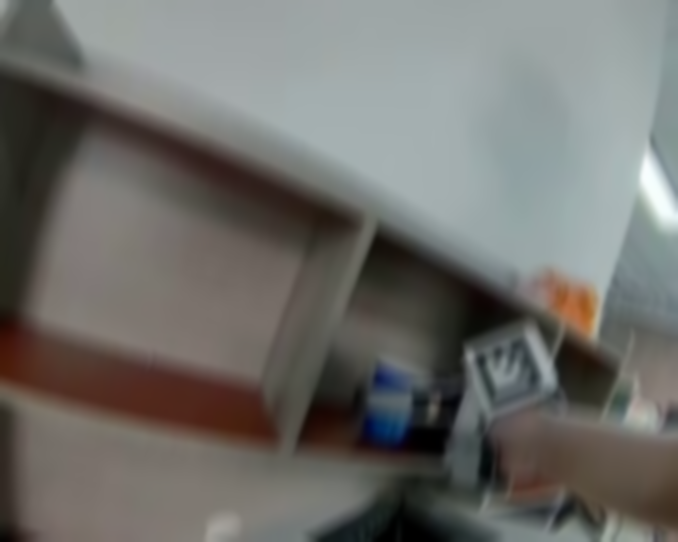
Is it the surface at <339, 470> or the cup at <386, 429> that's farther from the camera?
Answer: The surface at <339, 470> is more distant.
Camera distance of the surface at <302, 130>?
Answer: Depth: 37.6 cm.
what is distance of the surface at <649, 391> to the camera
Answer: 346.0 cm.
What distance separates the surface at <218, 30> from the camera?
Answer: I'd say 33.3 cm.
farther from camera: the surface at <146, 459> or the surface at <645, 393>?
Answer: Farther: the surface at <645, 393>
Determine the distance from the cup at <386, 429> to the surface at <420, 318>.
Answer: Best guess: 17.8 cm.
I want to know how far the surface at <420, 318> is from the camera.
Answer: That's 46.3 cm.
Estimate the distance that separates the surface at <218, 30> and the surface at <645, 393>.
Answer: I'd say 579.9 cm.
